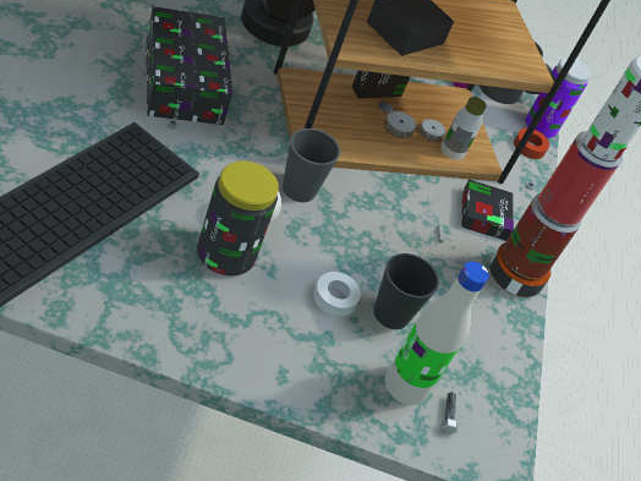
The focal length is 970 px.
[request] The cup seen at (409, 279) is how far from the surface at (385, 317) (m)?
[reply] 0.06 m
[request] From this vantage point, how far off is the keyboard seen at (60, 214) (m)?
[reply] 1.25 m
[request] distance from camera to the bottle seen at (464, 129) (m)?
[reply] 1.51 m
